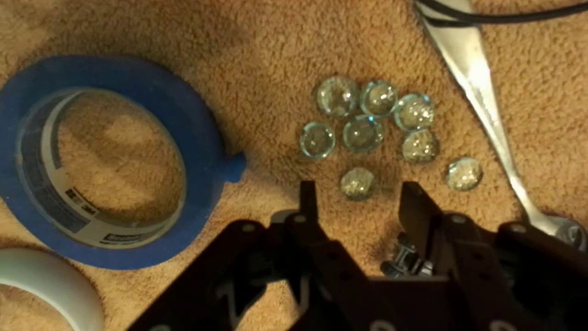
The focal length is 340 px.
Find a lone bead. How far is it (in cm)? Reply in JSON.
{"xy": [465, 174], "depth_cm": 17.7}
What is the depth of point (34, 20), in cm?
15.6
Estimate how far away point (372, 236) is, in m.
0.19
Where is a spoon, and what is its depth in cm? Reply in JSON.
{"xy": [477, 78], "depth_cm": 15.9}
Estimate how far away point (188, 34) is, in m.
0.16
